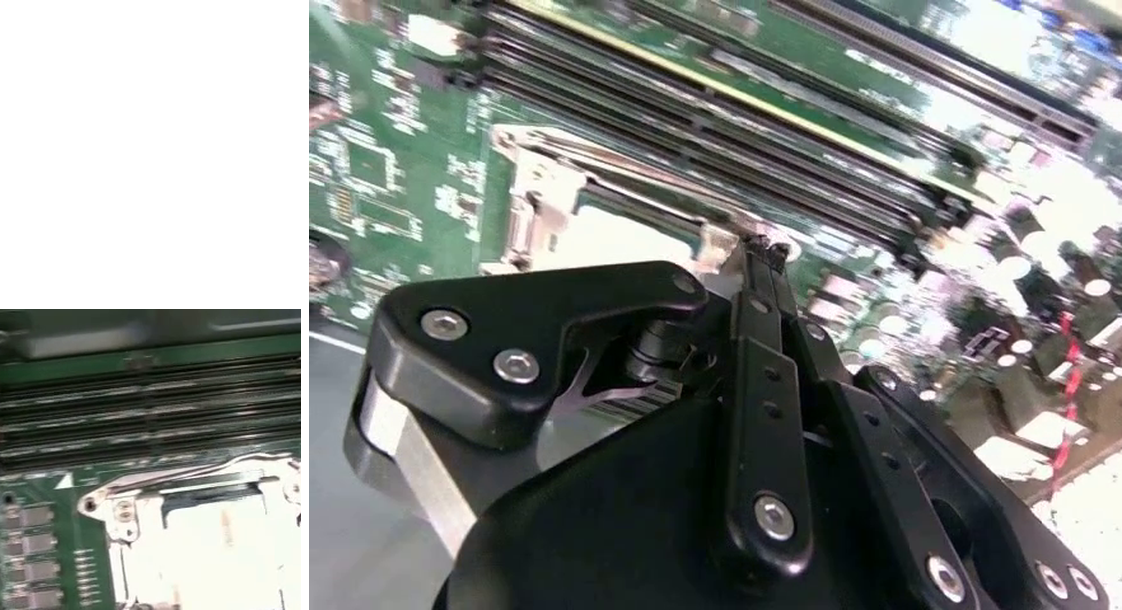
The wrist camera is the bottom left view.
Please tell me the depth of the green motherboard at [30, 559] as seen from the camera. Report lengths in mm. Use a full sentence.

The green motherboard at [30, 559] lies at roughly 170 mm from the camera.

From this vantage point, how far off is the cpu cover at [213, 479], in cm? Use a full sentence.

From where the picture was taken, the cpu cover at [213, 479] is about 18.6 cm away.

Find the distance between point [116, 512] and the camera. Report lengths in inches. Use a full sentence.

Along the camera's viewing axis, point [116, 512] is 7.0 in out.

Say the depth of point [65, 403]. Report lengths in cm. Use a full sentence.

From where the picture was taken, point [65, 403] is about 18.4 cm away.

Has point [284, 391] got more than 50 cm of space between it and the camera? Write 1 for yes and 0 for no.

0

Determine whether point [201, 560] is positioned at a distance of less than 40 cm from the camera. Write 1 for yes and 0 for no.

1

